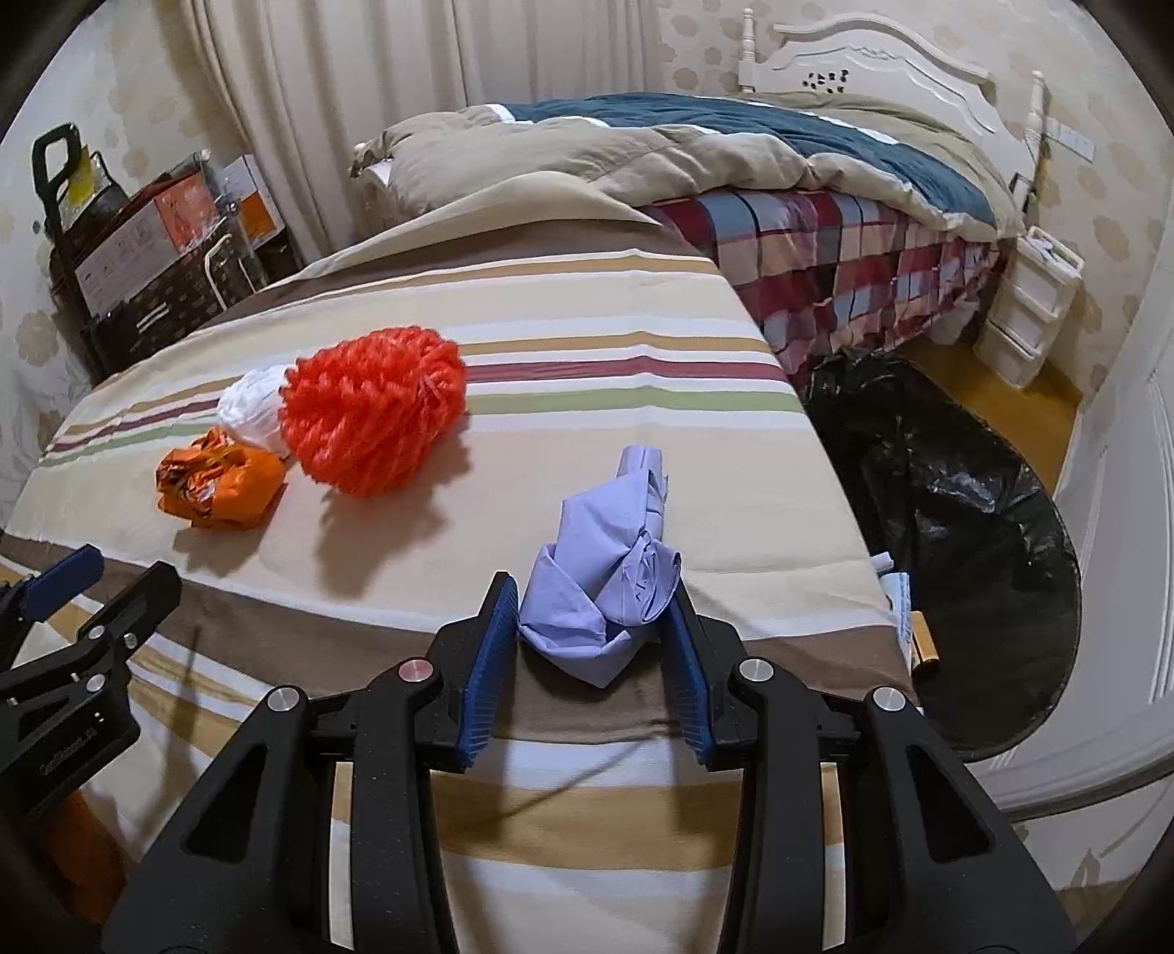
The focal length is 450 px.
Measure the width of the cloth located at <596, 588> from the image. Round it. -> 3 cm, roughly.
